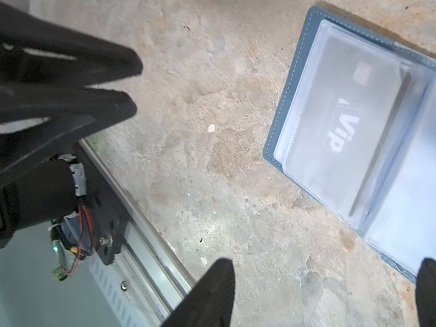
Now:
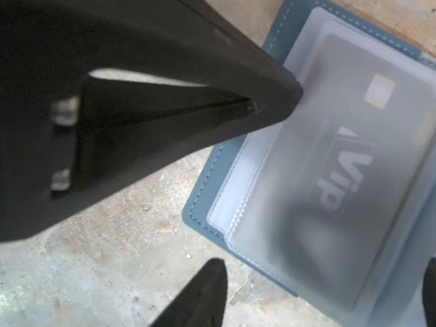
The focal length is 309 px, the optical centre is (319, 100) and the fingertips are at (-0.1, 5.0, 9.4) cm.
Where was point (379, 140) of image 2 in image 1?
[363, 106]
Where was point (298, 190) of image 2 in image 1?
[317, 139]
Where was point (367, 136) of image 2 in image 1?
[355, 104]
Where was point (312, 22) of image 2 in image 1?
[321, 29]
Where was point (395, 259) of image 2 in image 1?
[376, 185]
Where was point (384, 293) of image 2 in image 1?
[370, 208]
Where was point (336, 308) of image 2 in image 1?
[342, 214]
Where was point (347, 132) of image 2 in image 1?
[343, 102]
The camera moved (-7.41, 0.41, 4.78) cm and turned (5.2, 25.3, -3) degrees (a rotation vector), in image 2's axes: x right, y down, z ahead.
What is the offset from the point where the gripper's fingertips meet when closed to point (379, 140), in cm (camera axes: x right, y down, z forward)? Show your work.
In image 1: (363, 106)
Lens distortion: small
With the camera's turn undone = (363, 106) rotated by (-5.2, -25.3, 3) degrees = (222, 134)
Disparity in x = 222 - 379 = -157 px
Pixels from centre = 222 - 319 = -97 px
Depth = (focal length * move right - pixels from centre * move ahead) / disparity = (309 * (-7.41) - (-97) * 4.78) / (-157) = (-2289.69 - (-463.66)) / (-157) = -1826.03 / (-157) = 11.6 cm
Right of the camera = (x - centre x) * depth / focal length = (379 - 319) * 11.6 / 309 = 2.3 cm
Down from the camera = (y - centre y) * depth / focal length = (140 - 100) * 11.6 / 309 = 1.5 cm
Offset = (right, down, depth) - fingertips = (2.3, 1.5, 11.6) - (-0.1, 5.0, 9.4) = (2.4, -3.5, 2.2) cm
Between the fingers? no
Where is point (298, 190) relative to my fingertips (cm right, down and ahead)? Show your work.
In image 1: (317, 139)
Lens distortion: small
With the camera's turn undone = (317, 139) rotated by (-5.2, -25.3, 3) degrees = (166, 170)
Disparity in x = 166 - 298 = -132 px
Pixels from centre = 166 - 319 = -153 px
Depth = (focal length * move right - pixels from centre * move ahead) / disparity = (309 * (-7.41) - (-153) * 4.78) / (-132) = (-2289.69 - (-731.34)) / (-132) = -1558.35 / (-132) = 11.8 cm
Right of the camera ~ -0.8 cm
Down from the camera ~ 3.2 cm
Offset = (right, down, depth) - fingertips = (-0.8, 3.2, 11.8) - (-0.1, 5.0, 9.4) = (-0.7, -1.8, 2.4) cm
Between the fingers? no
